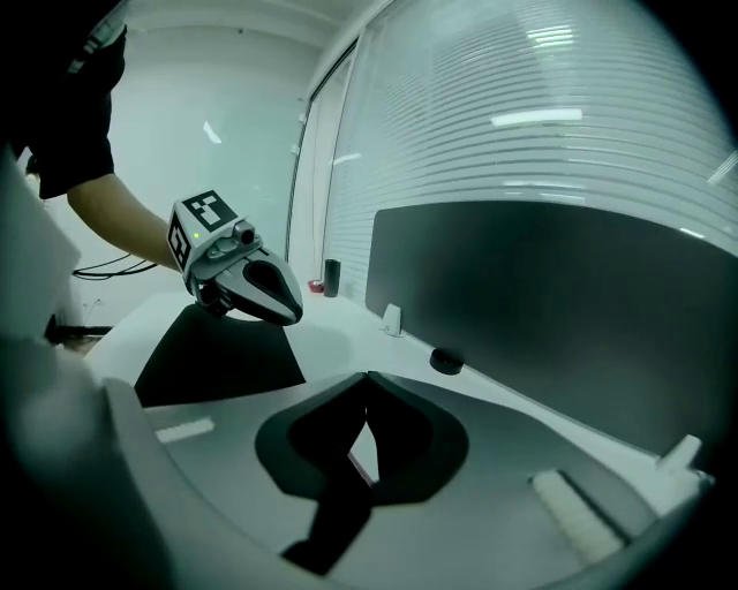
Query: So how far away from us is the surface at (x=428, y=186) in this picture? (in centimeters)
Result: Around 29.7 centimeters.
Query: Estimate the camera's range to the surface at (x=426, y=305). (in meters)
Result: Around 0.285 meters.
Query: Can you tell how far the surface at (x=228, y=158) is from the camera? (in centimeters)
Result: Around 97.6 centimeters.
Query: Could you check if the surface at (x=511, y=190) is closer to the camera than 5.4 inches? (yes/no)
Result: No.
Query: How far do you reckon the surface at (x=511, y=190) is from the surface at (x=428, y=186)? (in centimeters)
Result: Around 15.3 centimeters.
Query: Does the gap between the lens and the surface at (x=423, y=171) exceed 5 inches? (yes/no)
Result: Yes.
